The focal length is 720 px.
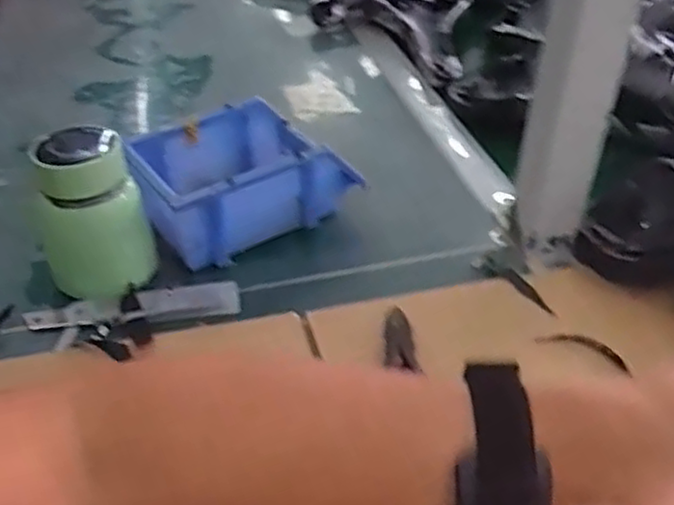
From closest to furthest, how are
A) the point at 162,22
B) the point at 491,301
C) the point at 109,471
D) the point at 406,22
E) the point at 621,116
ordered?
the point at 109,471 → the point at 491,301 → the point at 621,116 → the point at 406,22 → the point at 162,22

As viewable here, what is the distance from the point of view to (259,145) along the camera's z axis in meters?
0.669

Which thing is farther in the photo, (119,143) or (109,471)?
(119,143)

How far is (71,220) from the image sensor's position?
1.679 ft

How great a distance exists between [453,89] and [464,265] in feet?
0.956

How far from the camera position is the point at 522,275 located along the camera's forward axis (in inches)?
21.65

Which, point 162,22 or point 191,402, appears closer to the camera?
point 191,402

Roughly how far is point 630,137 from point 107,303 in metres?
0.522

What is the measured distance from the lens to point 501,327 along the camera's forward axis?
1.700ft

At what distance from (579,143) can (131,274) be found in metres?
0.345

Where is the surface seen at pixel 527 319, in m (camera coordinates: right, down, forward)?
(0.136, 0.048, 0.519)

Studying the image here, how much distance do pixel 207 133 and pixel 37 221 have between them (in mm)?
172

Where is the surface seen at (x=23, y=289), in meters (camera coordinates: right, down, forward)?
(-0.246, 0.029, 0.552)

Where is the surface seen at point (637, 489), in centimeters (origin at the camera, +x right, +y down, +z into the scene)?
(11.7, 9.2, 28.6)

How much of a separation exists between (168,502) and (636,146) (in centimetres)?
63.4

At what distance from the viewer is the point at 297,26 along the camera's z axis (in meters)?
0.983

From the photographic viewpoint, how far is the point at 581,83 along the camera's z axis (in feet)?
1.614

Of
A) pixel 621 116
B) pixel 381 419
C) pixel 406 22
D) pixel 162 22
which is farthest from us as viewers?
pixel 162 22

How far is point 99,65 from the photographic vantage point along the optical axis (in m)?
0.902

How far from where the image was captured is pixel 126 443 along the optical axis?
245mm

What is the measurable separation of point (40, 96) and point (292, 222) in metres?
0.476

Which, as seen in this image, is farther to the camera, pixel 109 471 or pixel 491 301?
pixel 491 301

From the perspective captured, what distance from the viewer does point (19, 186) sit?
67.9cm
